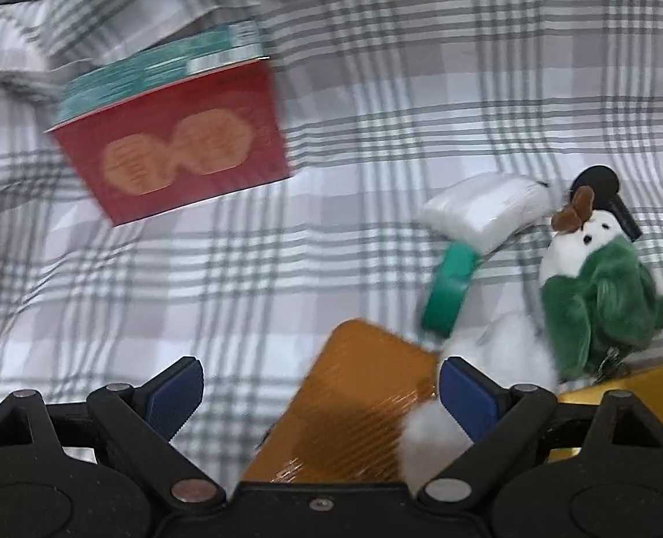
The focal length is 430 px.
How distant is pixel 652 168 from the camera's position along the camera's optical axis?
0.838ft

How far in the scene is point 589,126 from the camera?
27.0cm

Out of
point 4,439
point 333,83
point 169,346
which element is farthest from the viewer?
point 333,83

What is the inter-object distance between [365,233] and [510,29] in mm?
168

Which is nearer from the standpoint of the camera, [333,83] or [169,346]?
[169,346]

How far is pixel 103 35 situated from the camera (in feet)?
0.78

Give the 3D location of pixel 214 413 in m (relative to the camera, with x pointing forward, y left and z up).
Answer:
(0.211, 0.061, -0.076)

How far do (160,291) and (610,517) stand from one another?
25.6cm

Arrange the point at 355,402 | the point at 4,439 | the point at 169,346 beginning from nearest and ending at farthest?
the point at 4,439, the point at 355,402, the point at 169,346

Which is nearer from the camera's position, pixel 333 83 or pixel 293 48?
pixel 293 48

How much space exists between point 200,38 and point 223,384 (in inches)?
8.23

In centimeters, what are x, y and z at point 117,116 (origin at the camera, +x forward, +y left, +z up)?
(21.3, 12.1, 8.7)

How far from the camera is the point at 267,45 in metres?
0.26

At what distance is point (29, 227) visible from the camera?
0.885 ft

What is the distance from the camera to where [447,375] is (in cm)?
13.1

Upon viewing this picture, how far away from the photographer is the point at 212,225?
272mm

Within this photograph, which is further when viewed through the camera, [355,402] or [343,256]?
[343,256]

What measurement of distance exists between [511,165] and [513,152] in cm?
1.3

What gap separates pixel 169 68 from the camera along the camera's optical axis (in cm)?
22.0

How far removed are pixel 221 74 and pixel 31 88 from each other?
165mm

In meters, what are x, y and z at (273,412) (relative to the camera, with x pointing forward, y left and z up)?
(0.206, 0.029, -0.072)

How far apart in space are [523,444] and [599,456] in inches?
0.62

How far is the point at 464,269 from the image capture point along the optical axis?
19.5cm
